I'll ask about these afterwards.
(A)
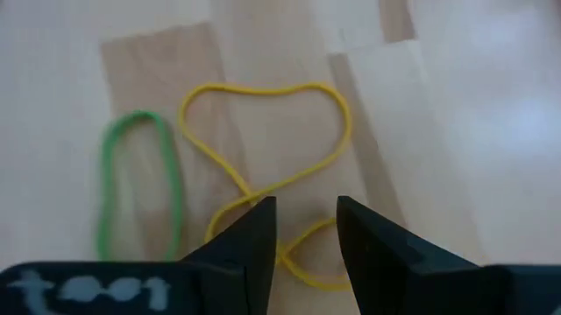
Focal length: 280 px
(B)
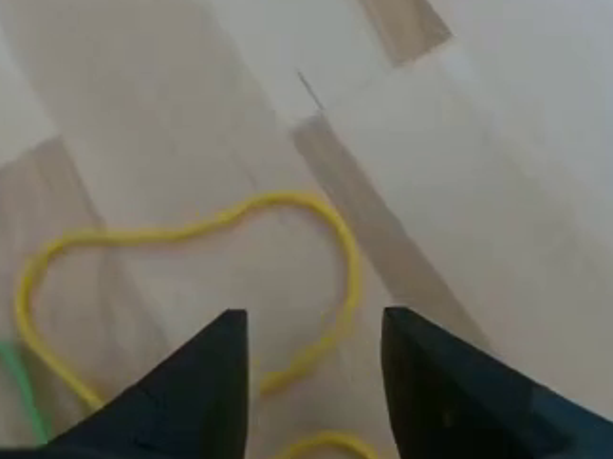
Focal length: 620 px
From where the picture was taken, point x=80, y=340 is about 127 mm away.
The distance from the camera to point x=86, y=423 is 64 mm.
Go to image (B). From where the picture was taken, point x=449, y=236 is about 133 mm away.
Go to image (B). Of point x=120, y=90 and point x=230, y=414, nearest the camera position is point x=230, y=414.
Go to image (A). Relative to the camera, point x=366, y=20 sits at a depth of 129 mm.
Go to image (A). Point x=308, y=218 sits 115 mm from the camera.
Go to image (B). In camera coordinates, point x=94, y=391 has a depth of 124 mm.
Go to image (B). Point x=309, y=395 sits 125 mm from the camera.
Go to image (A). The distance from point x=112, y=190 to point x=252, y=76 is 72 mm.
